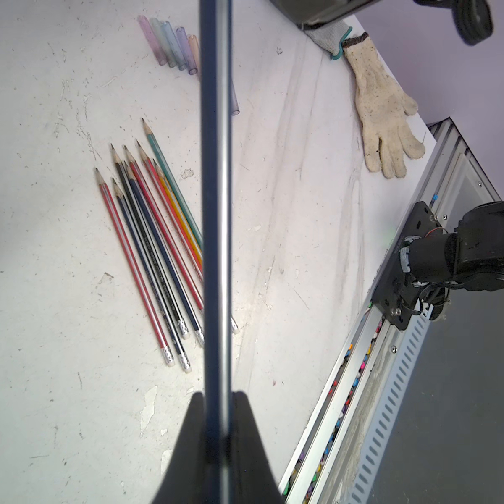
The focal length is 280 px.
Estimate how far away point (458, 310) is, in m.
0.485
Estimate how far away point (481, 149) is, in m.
0.573
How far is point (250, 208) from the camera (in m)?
0.332
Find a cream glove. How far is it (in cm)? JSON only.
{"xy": [384, 103], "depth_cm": 45.8}
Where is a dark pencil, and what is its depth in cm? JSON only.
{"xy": [120, 195], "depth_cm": 26.8}
